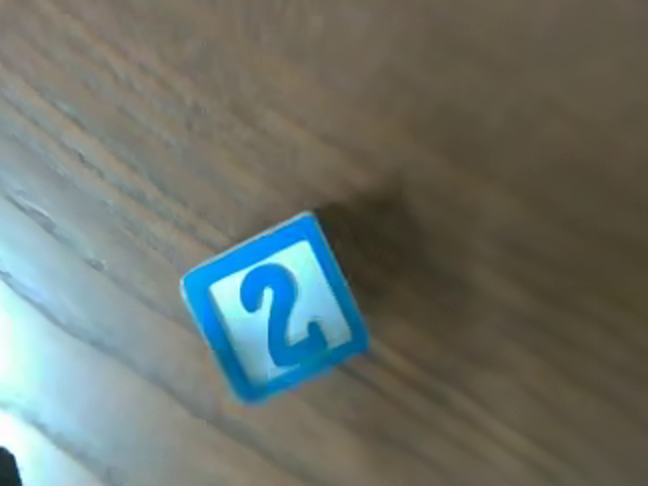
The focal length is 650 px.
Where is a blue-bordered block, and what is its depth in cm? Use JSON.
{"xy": [267, 295], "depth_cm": 12.8}
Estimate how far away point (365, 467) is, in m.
0.165
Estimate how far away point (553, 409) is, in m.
0.165
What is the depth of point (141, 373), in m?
0.161
